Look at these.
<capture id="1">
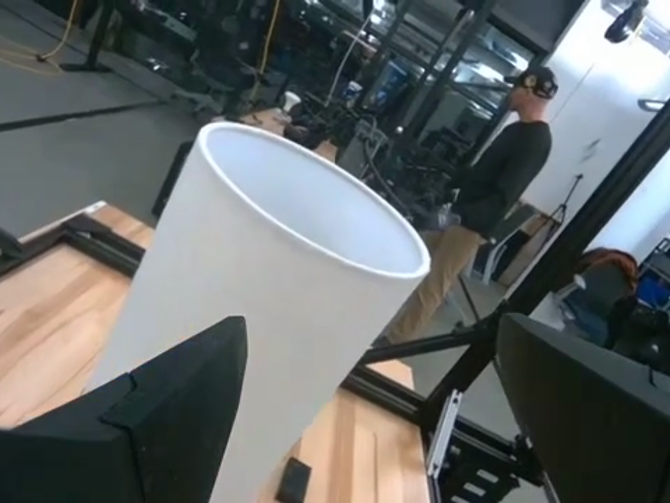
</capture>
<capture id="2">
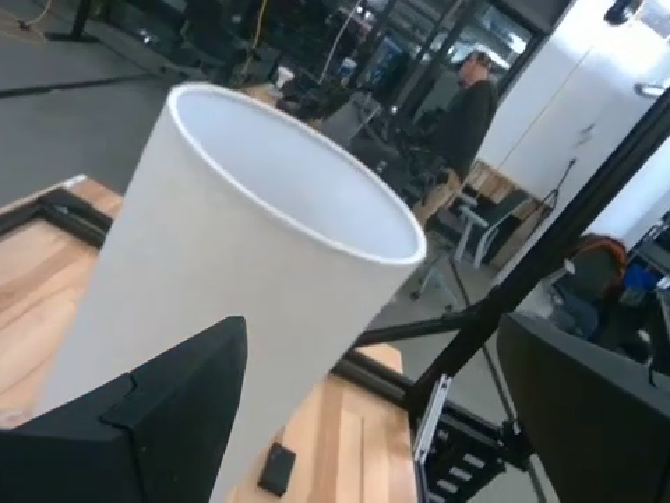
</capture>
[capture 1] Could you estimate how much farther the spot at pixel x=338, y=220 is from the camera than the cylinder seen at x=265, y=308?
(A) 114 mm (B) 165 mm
A
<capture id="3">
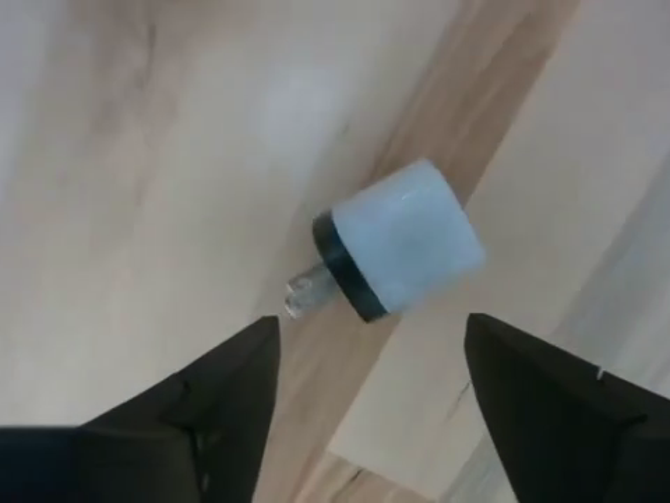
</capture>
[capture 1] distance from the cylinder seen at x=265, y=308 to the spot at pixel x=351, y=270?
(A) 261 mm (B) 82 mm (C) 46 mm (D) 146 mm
C
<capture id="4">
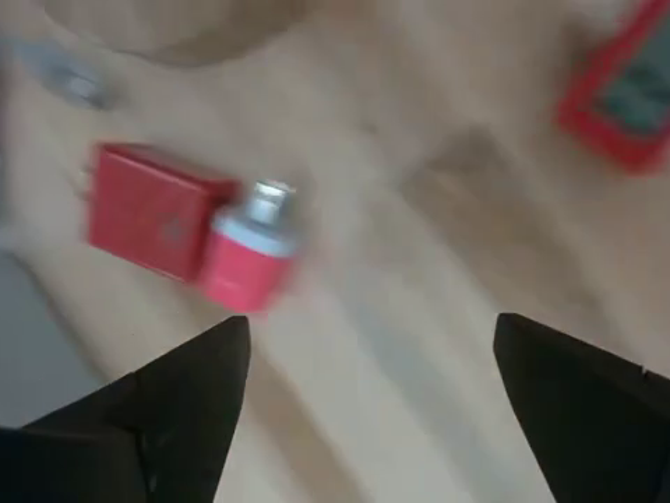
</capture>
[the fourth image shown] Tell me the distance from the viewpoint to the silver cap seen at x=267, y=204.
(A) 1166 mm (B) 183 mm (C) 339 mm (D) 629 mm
B
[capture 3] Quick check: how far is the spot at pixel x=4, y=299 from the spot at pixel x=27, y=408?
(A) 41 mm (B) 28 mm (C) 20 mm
A
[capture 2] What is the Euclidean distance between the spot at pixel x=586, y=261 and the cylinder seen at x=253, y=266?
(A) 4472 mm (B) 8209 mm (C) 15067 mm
A
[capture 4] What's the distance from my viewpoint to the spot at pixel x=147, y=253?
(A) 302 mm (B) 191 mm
B
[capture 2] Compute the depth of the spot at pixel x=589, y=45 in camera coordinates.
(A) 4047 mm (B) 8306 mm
A
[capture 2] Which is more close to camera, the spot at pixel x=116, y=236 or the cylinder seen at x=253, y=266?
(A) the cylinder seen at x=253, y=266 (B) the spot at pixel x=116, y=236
A
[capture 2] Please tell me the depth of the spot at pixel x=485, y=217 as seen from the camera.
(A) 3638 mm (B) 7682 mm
A
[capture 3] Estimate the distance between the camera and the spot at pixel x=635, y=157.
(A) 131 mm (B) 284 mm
A
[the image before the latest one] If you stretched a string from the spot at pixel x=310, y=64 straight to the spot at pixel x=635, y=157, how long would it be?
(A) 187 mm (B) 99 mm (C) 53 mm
B
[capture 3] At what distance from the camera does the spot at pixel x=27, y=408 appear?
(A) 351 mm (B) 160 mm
B
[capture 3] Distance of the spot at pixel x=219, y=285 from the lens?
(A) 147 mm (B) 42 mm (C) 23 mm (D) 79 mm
A
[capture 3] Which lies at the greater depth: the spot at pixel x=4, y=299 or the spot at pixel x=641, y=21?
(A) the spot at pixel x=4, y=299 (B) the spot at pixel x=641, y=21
A
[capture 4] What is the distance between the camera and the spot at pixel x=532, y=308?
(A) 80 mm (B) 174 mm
B
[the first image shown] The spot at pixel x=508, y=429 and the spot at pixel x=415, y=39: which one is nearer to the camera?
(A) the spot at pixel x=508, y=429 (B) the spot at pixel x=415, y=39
A
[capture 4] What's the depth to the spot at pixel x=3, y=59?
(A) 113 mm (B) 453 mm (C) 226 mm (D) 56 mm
C
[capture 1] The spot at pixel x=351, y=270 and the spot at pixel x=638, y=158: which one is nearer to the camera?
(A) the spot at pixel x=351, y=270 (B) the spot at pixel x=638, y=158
A
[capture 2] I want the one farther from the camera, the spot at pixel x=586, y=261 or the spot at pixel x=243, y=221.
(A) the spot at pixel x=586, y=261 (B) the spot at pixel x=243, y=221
A
